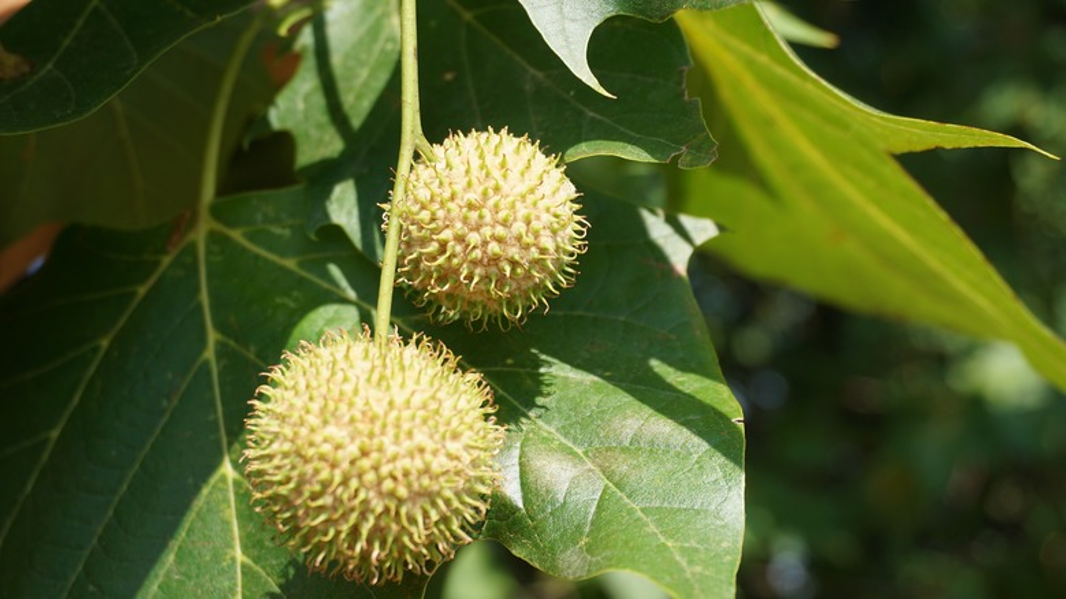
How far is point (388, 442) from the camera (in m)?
0.323
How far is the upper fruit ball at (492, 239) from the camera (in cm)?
33.2
